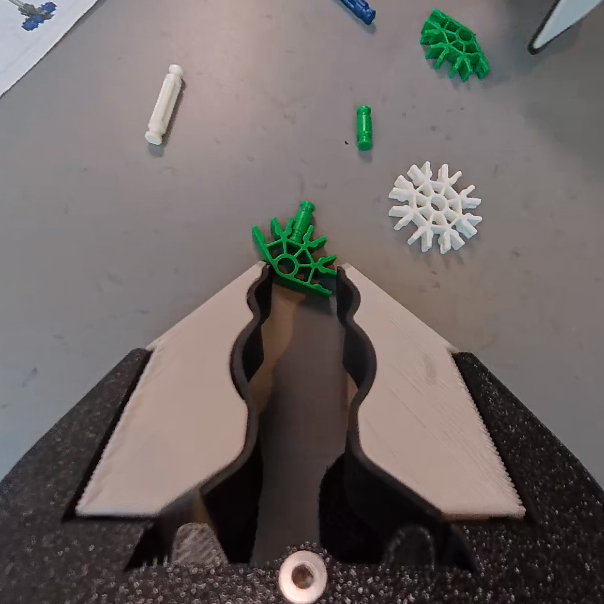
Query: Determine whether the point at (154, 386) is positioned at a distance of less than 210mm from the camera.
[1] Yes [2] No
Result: 1
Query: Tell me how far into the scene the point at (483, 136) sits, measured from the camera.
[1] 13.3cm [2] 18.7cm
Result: 2
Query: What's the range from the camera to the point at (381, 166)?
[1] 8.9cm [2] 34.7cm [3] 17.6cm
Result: 3
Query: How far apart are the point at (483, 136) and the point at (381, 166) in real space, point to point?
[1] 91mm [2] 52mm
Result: 2
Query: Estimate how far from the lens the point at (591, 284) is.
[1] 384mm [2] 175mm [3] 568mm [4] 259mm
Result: 2
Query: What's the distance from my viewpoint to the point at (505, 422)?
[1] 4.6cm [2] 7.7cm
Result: 2
